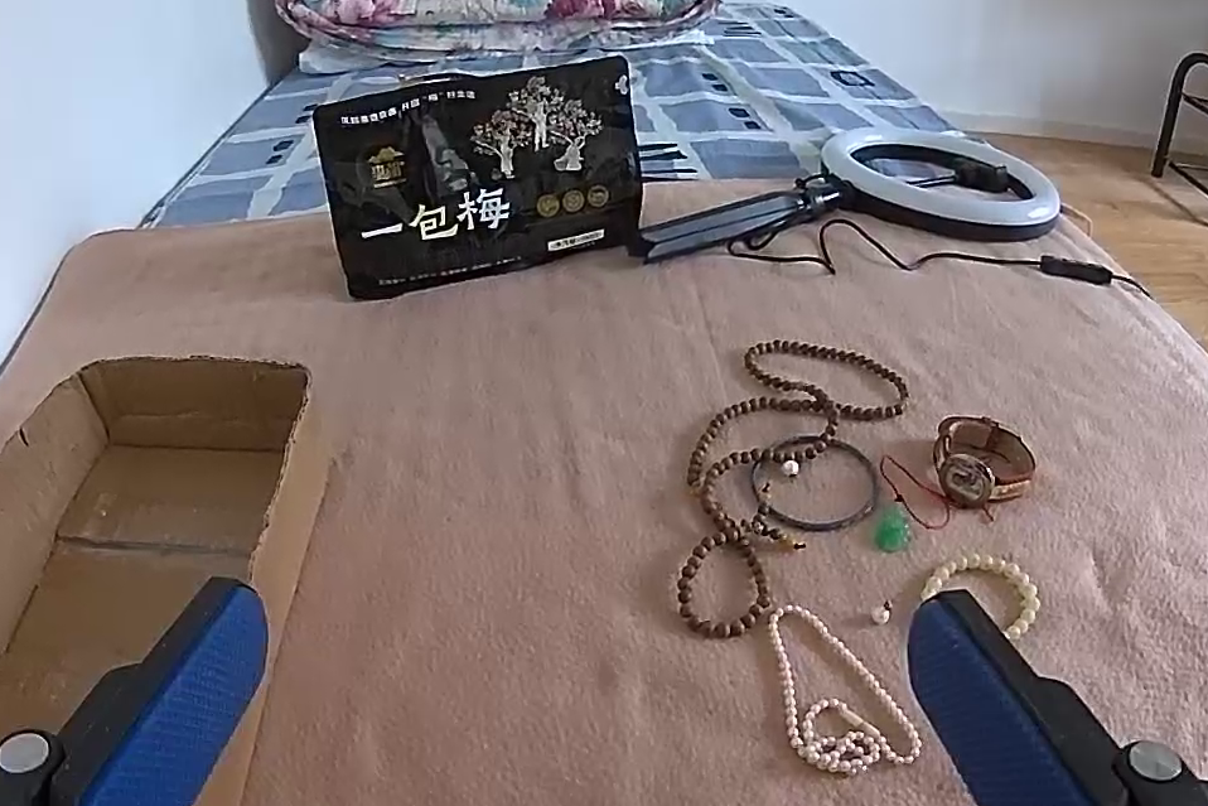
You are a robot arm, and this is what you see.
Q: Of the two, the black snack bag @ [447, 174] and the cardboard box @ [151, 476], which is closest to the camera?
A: the cardboard box
